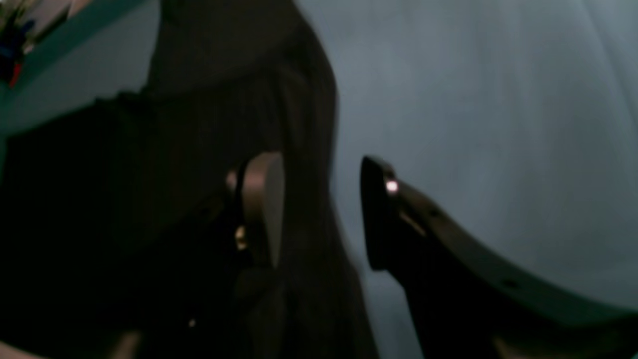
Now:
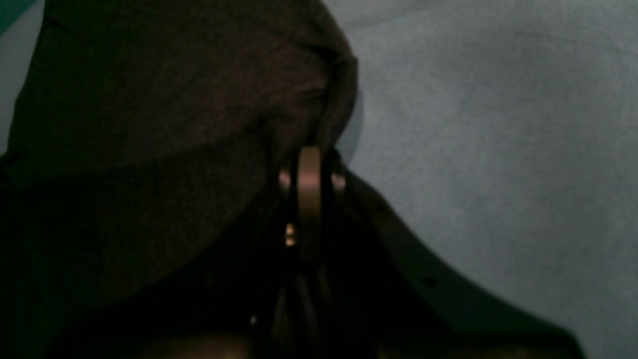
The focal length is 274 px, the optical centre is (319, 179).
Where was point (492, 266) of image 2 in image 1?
[350, 118]
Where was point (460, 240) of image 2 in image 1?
[340, 109]
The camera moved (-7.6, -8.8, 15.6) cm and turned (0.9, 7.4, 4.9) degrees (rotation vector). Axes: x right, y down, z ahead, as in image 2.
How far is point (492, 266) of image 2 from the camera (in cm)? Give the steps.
In image 1: (350, 118)
Lens distortion: small
With the camera's turn undone = (350, 118) rotated by (-0.9, -7.4, -4.9) degrees = (309, 122)
Disparity in x = 309 - 492 = -183 px
Pixels from centre = 309 - 319 = -10 px
Depth = (focal length · move right - pixels from centre · move ahead) / disparity = (274 · (-7.6) - (-10) · 15.6) / (-183) = (-2082.4 - (-156)) / (-183) = -1926.4 / (-183) = 10.5 cm
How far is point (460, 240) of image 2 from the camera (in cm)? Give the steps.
In image 1: (340, 109)
Lens distortion: small
With the camera's turn undone = (340, 109) rotated by (-0.9, -7.4, -4.9) degrees = (299, 114)
Disparity in x = 299 - 460 = -161 px
Pixels from centre = 299 - 319 = -20 px
Depth = (focal length · move right - pixels from centre · move ahead) / disparity = (274 · (-7.6) - (-20) · 15.6) / (-161) = (-2082.4 - (-312)) / (-161) = -1770.4 / (-161) = 11.0 cm
